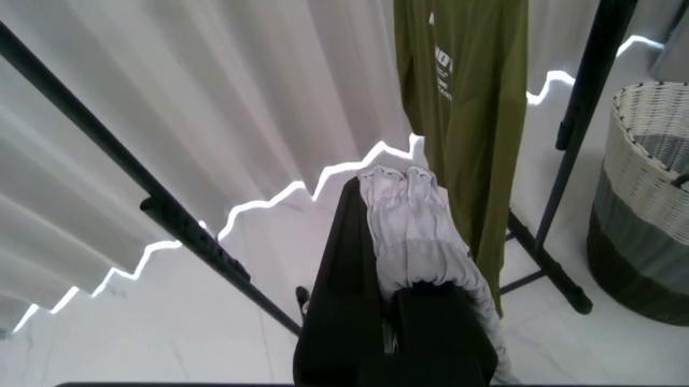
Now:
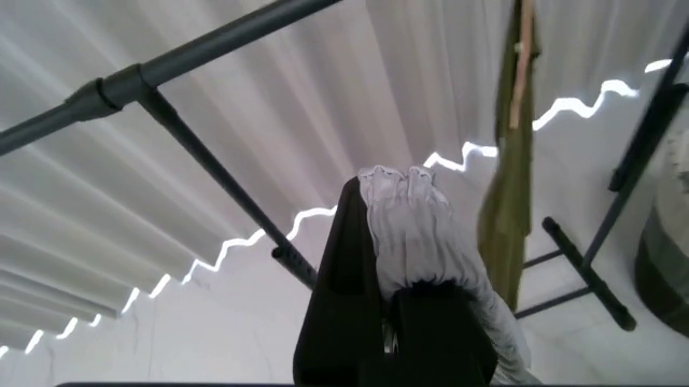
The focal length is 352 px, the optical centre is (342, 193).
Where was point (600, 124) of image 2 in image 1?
[547, 110]
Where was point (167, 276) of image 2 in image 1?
[74, 289]
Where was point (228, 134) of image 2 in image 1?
[138, 106]
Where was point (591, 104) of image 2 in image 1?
[537, 93]
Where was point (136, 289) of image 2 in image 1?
[33, 305]
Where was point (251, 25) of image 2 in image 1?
out of view
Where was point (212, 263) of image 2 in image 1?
[131, 271]
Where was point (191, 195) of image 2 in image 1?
[98, 182]
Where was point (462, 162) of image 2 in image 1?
[409, 151]
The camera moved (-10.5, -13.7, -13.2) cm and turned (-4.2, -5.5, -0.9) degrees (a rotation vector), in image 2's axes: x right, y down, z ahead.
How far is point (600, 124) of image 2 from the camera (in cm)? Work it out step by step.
Match in image 1: (547, 110)
Lens distortion: small
With the camera's turn undone = (547, 110) rotated by (4.2, 5.5, 0.9) degrees = (602, 80)
Shift in y = 80 − 124 = -44 px
Pixels from centre = 80 − 193 = -113 px
Depth = (focal length × move down − pixels from centre × move ahead) / shift = (352 × (-13.7) − (-113) × (-13.2)) / (-44) = (-4822.4 − 1491.6) / (-44) = -6314 / (-44) = 143.5 cm
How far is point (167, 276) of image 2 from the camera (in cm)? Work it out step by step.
Match in image 1: (74, 289)
Lens distortion: small
With the camera's turn undone = (74, 289) rotated by (4.2, 5.5, 0.9) degrees = (126, 253)
Shift in x = 126 − 167 = -41 px
Pixels from centre = 126 − 342 = -216 px
Depth = (focal length × move right − pixels from centre × move ahead) / shift = (352 × (-10.5) − (-216) × (-13.2)) / (-41) = (-3696 − 2851.2) / (-41) = -6547.2 / (-41) = 159.7 cm
